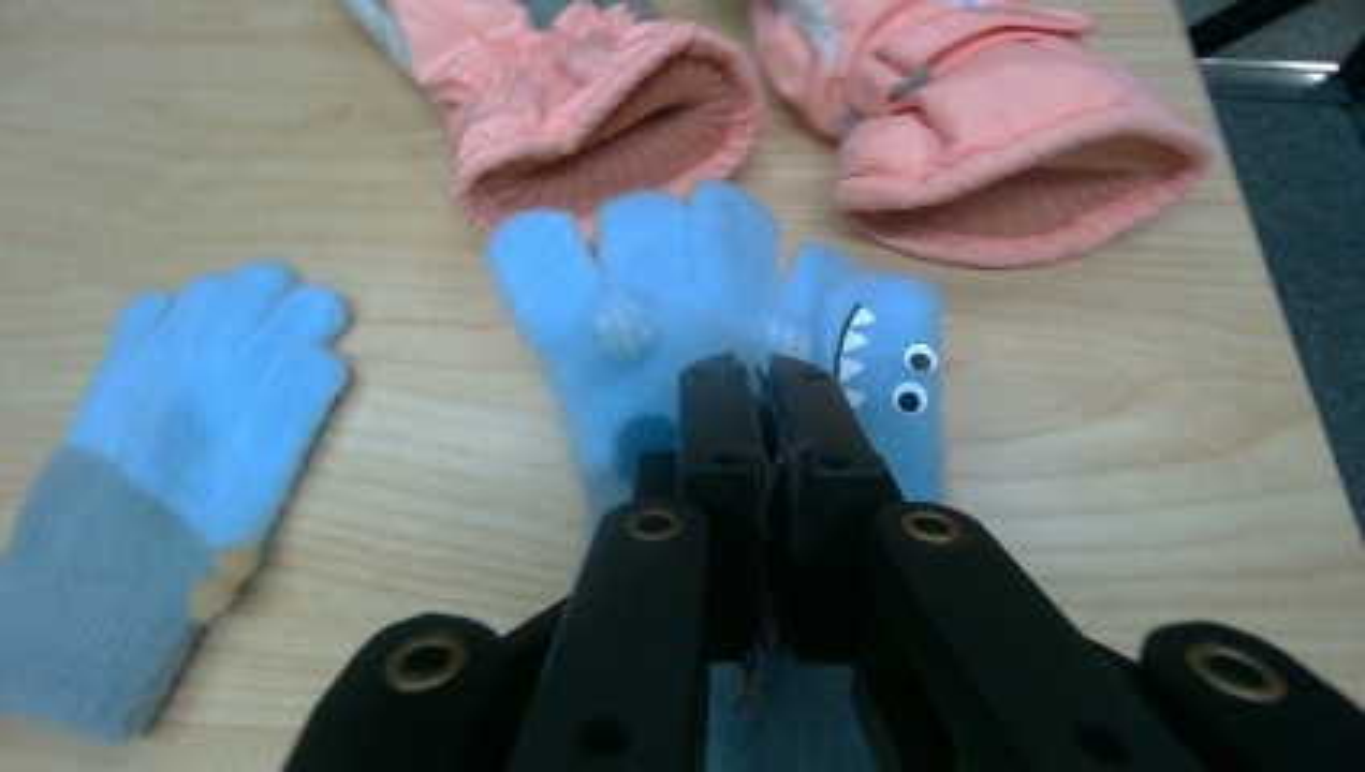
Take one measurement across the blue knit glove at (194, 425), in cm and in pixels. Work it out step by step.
True size ≈ 13.4 cm
Edges: (49, 720), (274, 264)
Size in pixels = √((274 − 49)² + (720 − 264)²) = 508 px
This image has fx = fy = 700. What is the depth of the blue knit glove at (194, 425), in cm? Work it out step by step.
Depth = focal length × true size ÷ size in pixels = 700 × 13.4 ÷ 508 = 18.5 cm
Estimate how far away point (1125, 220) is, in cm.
20.6
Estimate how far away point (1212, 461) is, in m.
0.179
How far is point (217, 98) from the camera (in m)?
0.284
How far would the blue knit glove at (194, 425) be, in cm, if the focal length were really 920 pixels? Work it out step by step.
Depth = focal length × true size ÷ size in pixels = 920 × 13.4 ÷ 508 = 24.3 cm
